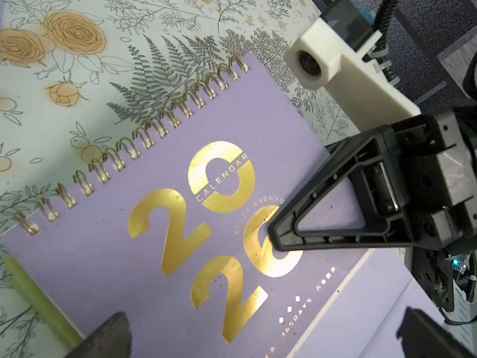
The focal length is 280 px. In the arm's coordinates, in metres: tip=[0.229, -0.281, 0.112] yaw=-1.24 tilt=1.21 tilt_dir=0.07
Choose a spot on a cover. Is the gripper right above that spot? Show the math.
Cover: at (164, 261)
Spot straight below the gripper: (193, 344)
Offset right in the image ≈ -0.024 m
Offset up in the image ≈ 0.029 m
Image right, in the arm's axes = (cos(yaw), sin(yaw)) = (cos(-1.24), sin(-1.24)) = (0.325, -0.946)
Image up, in the arm's axes = (-sin(yaw), cos(yaw)) = (0.946, 0.325)
Move = offset right × image right + offset up × image up = -0.024 × (0.325, -0.946) + 0.029 × (0.946, 0.325) = (0.020, 0.032) m
Target = tip + move = (0.229, -0.281) + (0.020, 0.032) = (0.249, -0.249) m
Distance to move = √(0.020² + 0.032²) = 0.038 m
Lined up (within 0.02 m)? 0.038 ≥ 0.02, so no
